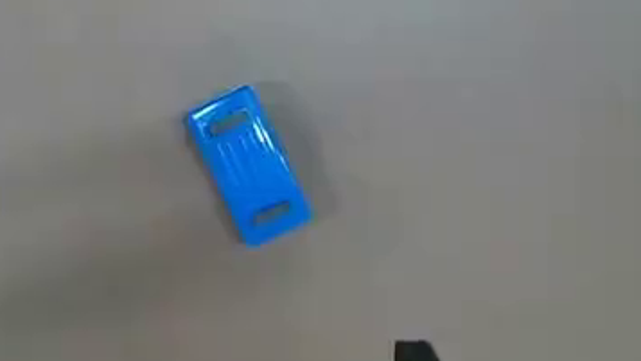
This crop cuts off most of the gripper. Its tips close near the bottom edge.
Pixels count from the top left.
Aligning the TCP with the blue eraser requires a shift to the right.
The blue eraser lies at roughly 49.1 cm from the camera.
